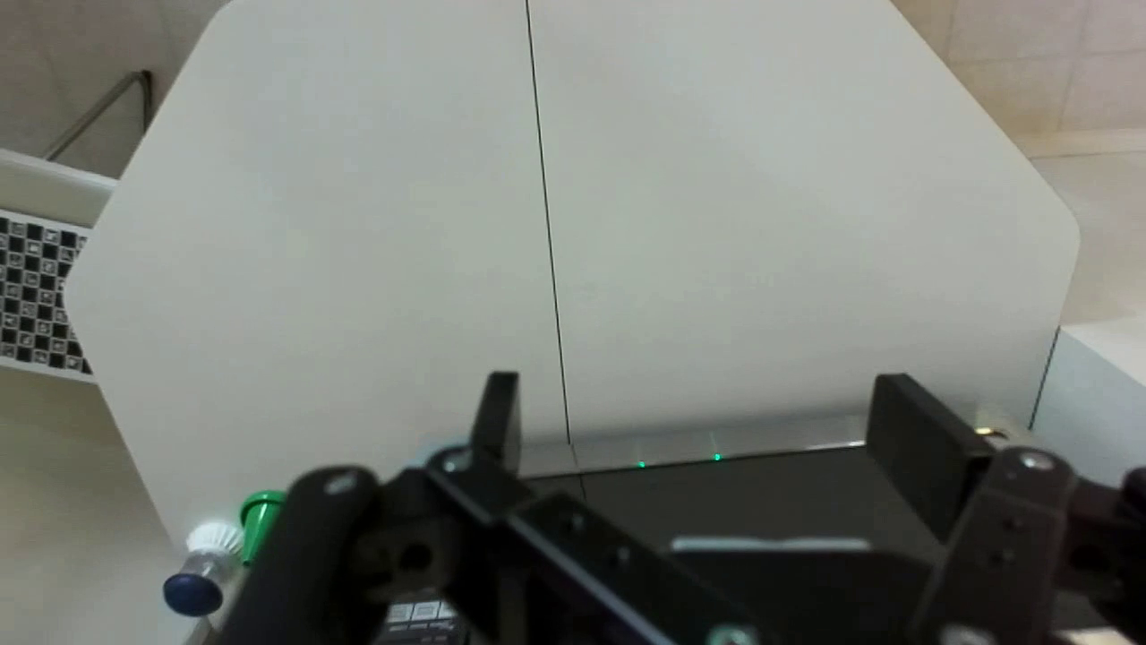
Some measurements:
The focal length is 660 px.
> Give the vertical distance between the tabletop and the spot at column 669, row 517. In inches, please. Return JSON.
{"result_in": 5.6}
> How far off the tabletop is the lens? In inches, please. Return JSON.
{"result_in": 21.1}
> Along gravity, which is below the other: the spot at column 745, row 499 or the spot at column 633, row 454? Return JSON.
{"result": "spot at column 633, row 454"}
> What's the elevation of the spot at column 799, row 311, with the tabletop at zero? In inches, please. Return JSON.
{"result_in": 0.0}
